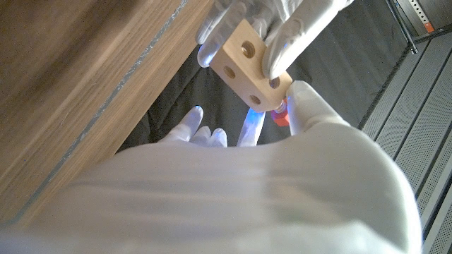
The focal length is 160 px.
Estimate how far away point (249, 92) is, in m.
0.129
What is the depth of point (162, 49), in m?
0.338
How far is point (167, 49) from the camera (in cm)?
35.7
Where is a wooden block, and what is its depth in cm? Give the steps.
Position in the image: (236, 63)
Opposite edges: (226, 42), (282, 98)
Size in the image = √((282 − 226)² + (98 − 42)²) = 79 px
True size ≈ 5.9 cm
Distance from the camera = focal length × true size ÷ size in the image = 160 × 5.9 ÷ 79 = 11.9 cm
